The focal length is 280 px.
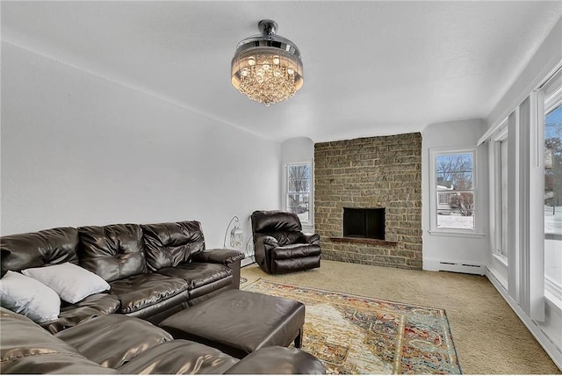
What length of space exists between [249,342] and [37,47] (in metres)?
2.99

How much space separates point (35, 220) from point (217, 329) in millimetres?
2014

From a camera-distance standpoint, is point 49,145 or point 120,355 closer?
point 120,355

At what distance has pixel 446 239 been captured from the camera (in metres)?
4.91

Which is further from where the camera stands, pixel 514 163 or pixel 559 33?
pixel 514 163

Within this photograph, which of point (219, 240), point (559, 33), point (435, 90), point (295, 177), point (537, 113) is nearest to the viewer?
point (559, 33)

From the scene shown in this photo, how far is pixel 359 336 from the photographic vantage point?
2523 mm

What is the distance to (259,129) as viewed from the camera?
538cm

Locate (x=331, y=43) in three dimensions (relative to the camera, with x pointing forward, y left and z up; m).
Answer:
(2.31, -0.42, 1.19)

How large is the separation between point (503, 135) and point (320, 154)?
3145mm

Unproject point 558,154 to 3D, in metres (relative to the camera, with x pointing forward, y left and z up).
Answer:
(2.39, -2.37, 0.29)

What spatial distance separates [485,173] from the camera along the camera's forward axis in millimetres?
4578

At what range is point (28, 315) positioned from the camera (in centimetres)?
163

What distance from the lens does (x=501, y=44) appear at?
230cm

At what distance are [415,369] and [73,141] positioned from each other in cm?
360

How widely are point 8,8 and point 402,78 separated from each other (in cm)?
335

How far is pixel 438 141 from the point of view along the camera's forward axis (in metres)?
4.97

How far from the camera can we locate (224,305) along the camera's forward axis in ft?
6.94

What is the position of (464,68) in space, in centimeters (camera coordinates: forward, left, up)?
(275, -180, 117)

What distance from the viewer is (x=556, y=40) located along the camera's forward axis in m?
2.03

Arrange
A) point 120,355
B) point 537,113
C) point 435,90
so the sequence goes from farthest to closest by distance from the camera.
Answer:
point 435,90
point 537,113
point 120,355

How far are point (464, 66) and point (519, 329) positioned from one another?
8.43 ft
